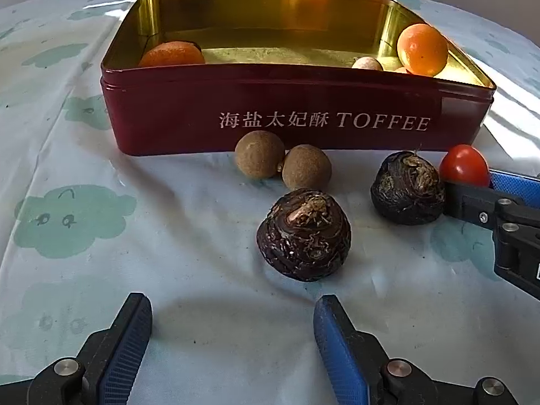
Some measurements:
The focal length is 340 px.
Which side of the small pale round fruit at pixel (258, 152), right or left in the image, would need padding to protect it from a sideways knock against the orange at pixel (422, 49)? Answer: right
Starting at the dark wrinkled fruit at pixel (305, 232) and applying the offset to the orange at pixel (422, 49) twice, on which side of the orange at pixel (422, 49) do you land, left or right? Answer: right
